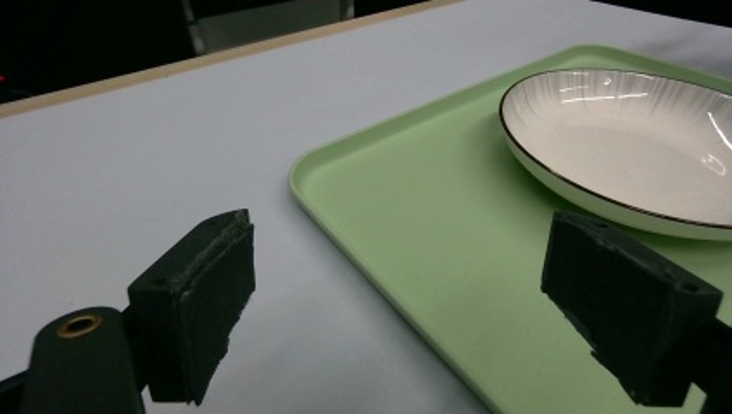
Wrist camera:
- Determine whether the surface at (708,206) is positioned at a distance of less than 10 cm from the camera. Yes or no?
- No.
- What's the camera's distance to the surface at (705,200) (cm)? Roughly is fine.
- 23 cm.
- Of the surface at (347,371) and the surface at (111,30), which lies nearer to the camera?
- The surface at (347,371).
- Compute the norm of the vector from the surface at (606,235) to the surface at (149,378). Report lengths in cm. Roughly is fine.
- 10 cm.
- How far away from the viewer does the surface at (149,378) sit (cm)? Roughly is fine.
- 7 cm.
- depth of the surface at (244,261)
Report lengths in cm. Roughly is fine.
- 9 cm.
- How far is the surface at (244,261) from the surface at (705,200) (cm)? Roughly is fine.
- 28 cm.
- How far is the surface at (347,371) from the surface at (708,206) (cm)? Roughly is fine.
- 24 cm.
